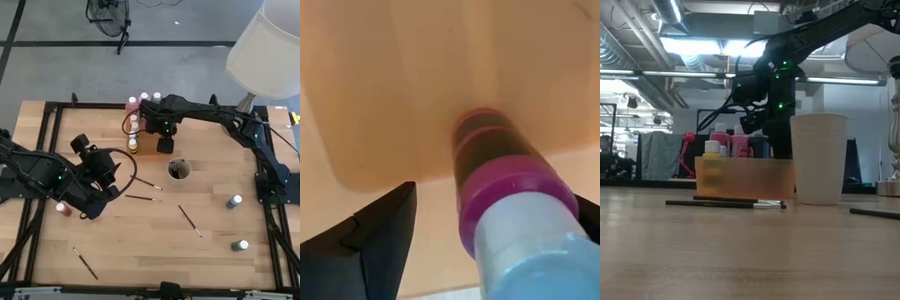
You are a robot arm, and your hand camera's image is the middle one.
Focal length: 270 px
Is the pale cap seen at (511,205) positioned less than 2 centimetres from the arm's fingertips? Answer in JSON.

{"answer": false}

